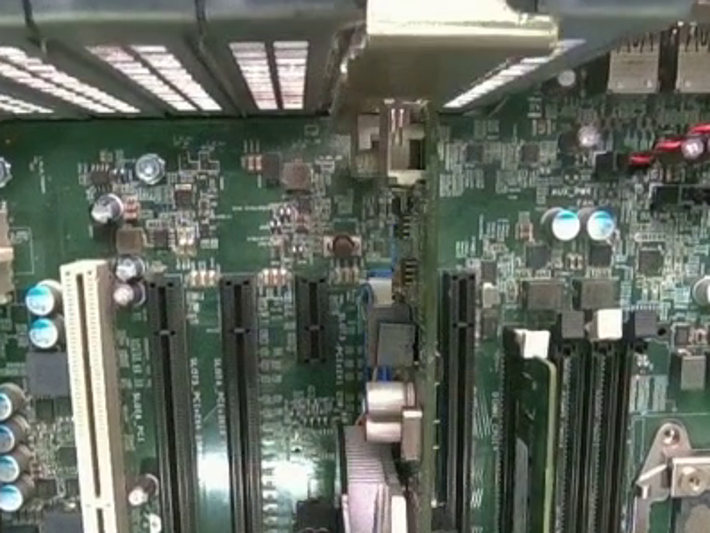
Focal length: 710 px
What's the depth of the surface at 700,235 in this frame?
Somewhere near 20.8 cm.
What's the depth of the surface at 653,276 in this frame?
Somewhere near 20.8 cm.
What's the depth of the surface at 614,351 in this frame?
Somewhere near 20.2 cm.
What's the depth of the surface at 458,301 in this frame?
Somewhere near 19.7 cm.
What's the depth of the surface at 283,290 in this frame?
Somewhere near 20.1 cm.
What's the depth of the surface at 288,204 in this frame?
Somewhere near 19.8 cm.
